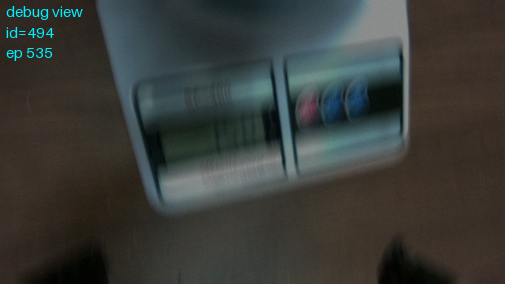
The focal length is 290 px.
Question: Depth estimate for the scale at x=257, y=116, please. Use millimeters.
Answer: 148 millimetres.

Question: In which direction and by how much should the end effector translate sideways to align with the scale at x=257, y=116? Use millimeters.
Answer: 5 millimetres to the right.

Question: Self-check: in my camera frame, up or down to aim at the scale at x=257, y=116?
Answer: Up.

